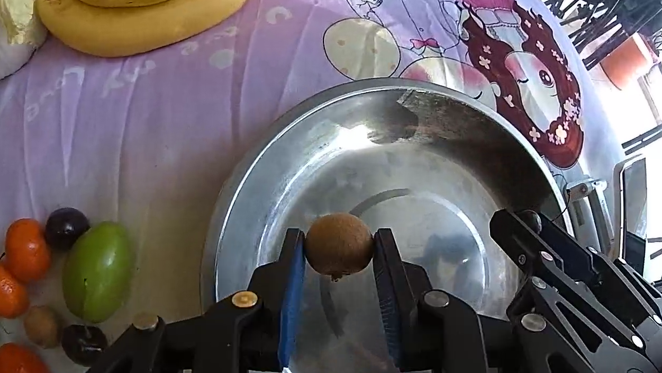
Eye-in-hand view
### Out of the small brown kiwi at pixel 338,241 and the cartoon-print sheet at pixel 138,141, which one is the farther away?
The cartoon-print sheet, it's more distant.

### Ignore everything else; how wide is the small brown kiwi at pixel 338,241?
Roughly 2.5 centimetres.

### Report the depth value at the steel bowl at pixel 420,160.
The camera is 21.2 centimetres from the steel bowl at pixel 420,160.

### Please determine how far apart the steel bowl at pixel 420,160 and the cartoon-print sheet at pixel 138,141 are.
Around 18.1 centimetres, point to point.

